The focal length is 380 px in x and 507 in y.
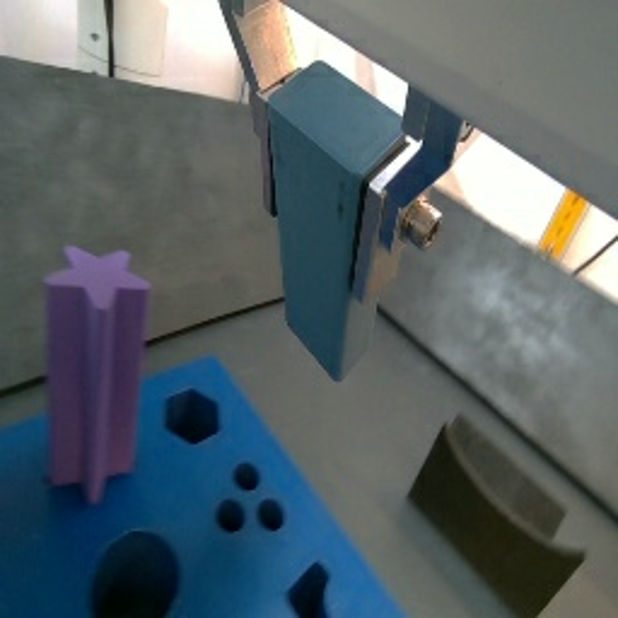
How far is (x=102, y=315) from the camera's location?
0.541 feet

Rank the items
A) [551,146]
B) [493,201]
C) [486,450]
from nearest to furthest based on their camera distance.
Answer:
[551,146] → [486,450] → [493,201]

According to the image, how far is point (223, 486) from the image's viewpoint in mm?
246

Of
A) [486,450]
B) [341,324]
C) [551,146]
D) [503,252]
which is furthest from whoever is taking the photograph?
[503,252]

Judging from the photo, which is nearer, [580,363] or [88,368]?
[88,368]

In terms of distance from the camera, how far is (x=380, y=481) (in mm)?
368

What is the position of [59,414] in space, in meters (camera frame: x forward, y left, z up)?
(0.193, 0.125, -0.039)

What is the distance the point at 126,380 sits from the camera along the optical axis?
0.20 m

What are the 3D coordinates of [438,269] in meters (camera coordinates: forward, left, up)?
(0.605, -0.219, 0.051)

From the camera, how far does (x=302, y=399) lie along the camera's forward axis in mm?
412

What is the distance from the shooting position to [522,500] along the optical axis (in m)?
0.38

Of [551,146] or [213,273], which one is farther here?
[213,273]

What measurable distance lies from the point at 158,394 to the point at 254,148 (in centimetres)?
32.0

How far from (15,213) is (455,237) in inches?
22.70

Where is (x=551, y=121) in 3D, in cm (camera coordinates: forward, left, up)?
(6.4, -4.3, 2.4)

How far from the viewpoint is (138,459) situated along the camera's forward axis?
0.783 feet

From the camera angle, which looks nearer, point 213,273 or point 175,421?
point 175,421

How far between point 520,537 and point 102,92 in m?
0.48

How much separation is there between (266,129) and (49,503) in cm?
19.1

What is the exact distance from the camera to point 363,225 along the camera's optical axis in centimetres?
11.8

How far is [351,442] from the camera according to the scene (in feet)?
1.28

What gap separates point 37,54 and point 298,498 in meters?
0.73

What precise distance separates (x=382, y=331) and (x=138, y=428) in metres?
0.40
